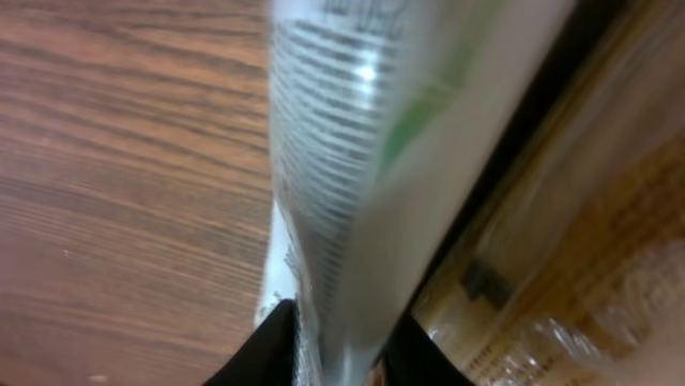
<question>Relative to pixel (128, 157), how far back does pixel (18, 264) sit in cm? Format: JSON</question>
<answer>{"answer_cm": 6.7}</answer>
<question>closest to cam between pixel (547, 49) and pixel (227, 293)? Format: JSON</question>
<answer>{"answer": "pixel (547, 49)"}</answer>
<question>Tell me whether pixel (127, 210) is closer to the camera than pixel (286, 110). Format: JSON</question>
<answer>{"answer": false}</answer>
